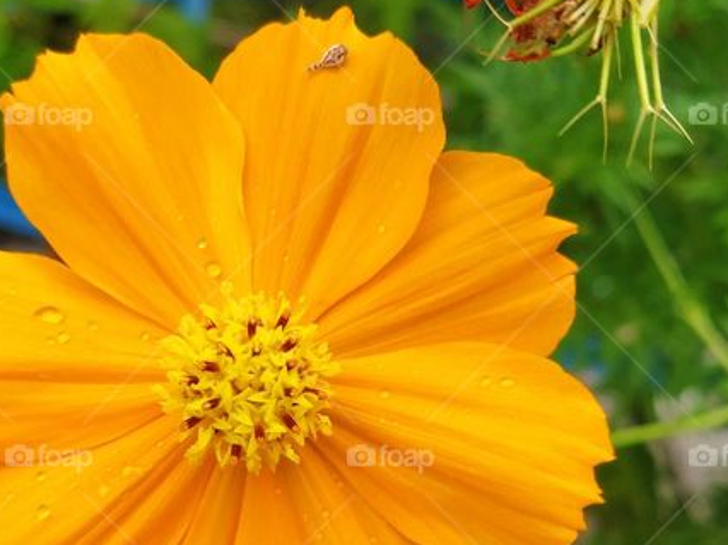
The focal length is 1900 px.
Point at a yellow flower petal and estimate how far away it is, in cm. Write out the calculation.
Position in the image: (328, 152)
Edges: (315, 316), (342, 9)
Span in the image = √((342 − 315)² + (316 − 9)²) = 308 px
Real span ≈ 2.5 cm
Distance from the camera = focal length × real span / span in the image = 1900 × 2.5 / 308 = 15.4 cm
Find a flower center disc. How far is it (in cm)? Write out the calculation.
Position in the image: (248, 381)
Edges: (204, 306), (294, 460)
Span in the image = √((294 − 204)² + (460 − 306)²) = 178 px
Real span ≈ 1.5 cm
Distance from the camera = focal length × real span / span in the image = 1900 × 1.5 / 178 = 16.0 cm
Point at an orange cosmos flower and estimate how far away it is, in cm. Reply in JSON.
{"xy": [248, 380], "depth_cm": 15.9}
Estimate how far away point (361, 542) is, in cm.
16.1
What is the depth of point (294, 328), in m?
0.165
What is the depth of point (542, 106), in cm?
22.2
